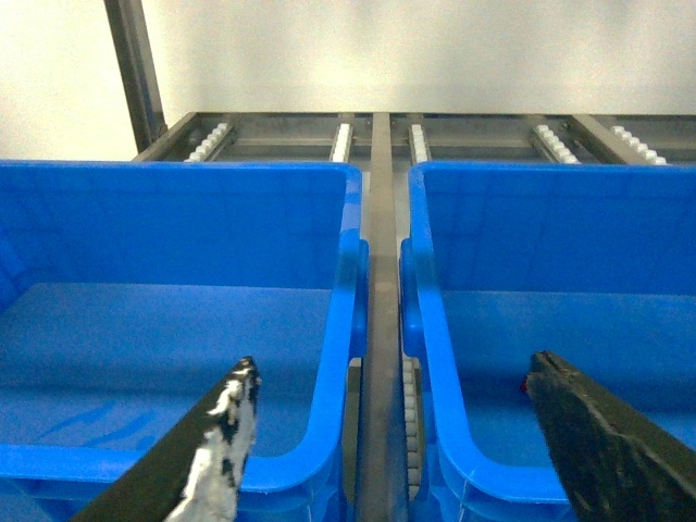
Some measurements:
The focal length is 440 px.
How far forward, along the gripper's axis, is the grey rail at (381, 273) from the tips of the jaws, in mm? Answer in JSON.
Answer: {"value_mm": 375}
